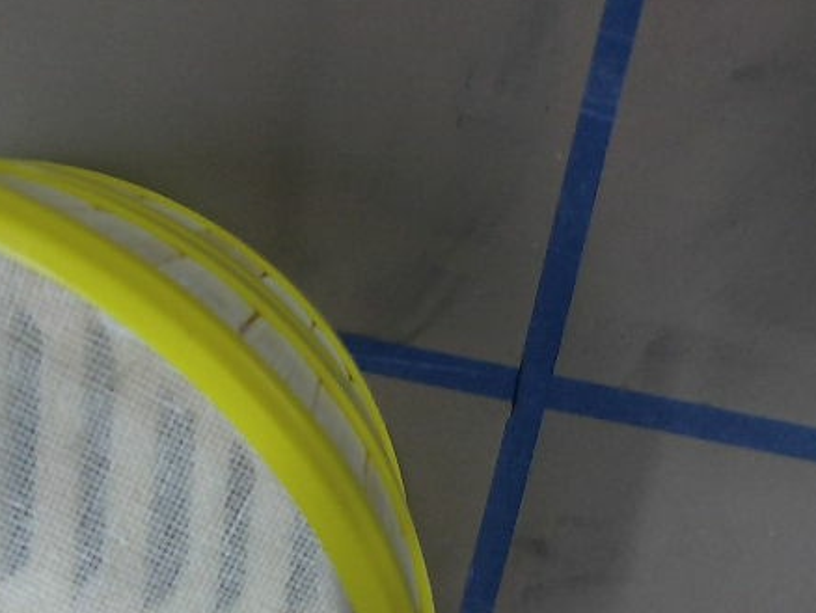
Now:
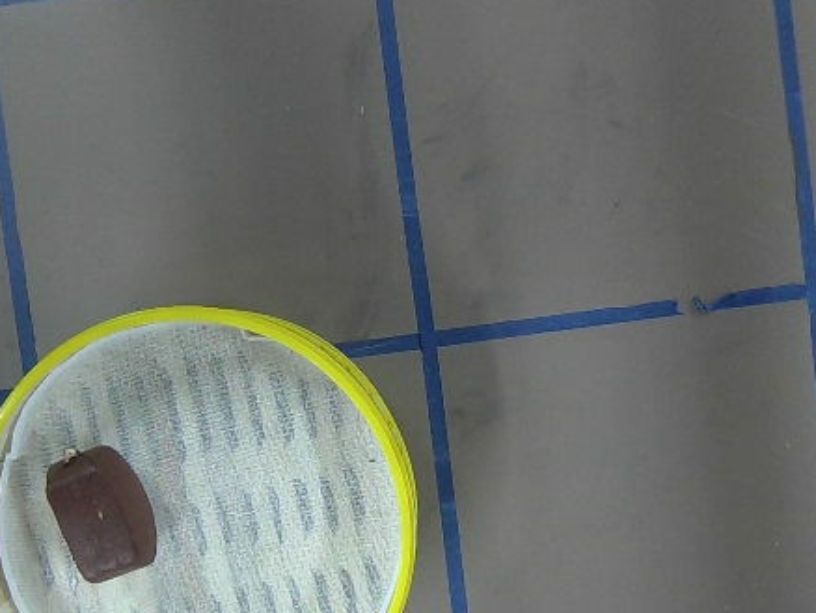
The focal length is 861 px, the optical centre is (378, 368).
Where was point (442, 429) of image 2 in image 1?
[495, 569]
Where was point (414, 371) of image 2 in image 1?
[482, 441]
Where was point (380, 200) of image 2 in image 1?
[546, 59]
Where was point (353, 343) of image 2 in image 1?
[376, 344]
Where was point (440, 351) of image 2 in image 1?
[549, 419]
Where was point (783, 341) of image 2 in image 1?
out of view
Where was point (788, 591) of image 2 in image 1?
out of view
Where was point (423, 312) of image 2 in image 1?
[546, 330]
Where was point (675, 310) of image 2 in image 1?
out of view
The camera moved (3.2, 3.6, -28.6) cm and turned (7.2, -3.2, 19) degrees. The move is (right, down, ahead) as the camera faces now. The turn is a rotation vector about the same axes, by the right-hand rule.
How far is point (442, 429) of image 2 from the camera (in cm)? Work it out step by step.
Same point in image 1: (495, 569)
Lens distortion: small
Without the rotation = (495, 569) rotated by (-7.2, 3.2, -19) degrees = (629, 628)
Shift in y = 628 − 429 = 199 px
Pixels from centre = 628 − 368 = 260 px
Depth = (focal length × move down − pixels from centre × move ahead) ÷ shift = (861 × 3.6 − 260 × (-28.6)) ÷ 199 = (3099.6 − (-7436)) ÷ 199 = 10535.6 ÷ 199 = 52.9 cm
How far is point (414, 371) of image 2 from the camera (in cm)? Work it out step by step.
Same point in image 1: (482, 441)
Lens distortion: small
Without the rotation = (482, 441) rotated by (-7.2, 3.2, -19) degrees = (569, 504)
Shift in x = 569 − 414 = 155 px
Pixels from centre = 569 − 378 = 191 px
Depth = (focal length × move right − pixels from centre × move ahead) ÷ shift = (861 × 3.2 − 191 × (-28.6)) ÷ 155 = (2755.2 − (-5462.6)) ÷ 155 = 8217.8 ÷ 155 = 53.0 cm
